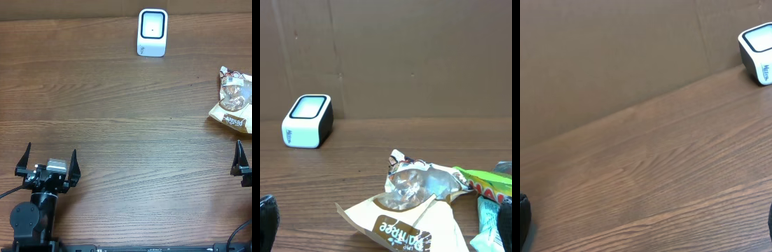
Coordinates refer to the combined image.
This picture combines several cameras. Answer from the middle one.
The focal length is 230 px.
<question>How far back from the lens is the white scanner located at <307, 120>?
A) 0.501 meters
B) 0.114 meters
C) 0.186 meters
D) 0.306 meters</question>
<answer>A</answer>
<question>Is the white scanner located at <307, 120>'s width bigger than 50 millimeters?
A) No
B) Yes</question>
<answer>B</answer>
